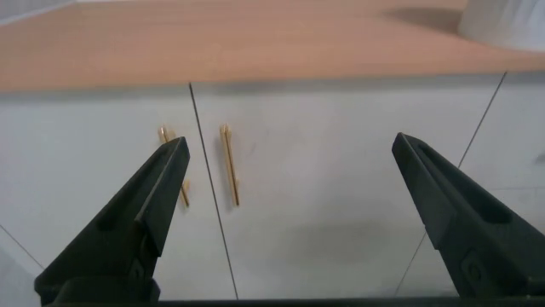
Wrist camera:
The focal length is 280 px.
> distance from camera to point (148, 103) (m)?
0.339 m
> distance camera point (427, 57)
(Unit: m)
0.331 m
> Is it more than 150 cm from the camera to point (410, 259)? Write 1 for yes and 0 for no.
0
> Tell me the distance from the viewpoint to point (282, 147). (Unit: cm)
39.1 cm
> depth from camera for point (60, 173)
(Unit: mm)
413 mm
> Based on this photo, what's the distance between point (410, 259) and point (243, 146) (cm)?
47.9 cm
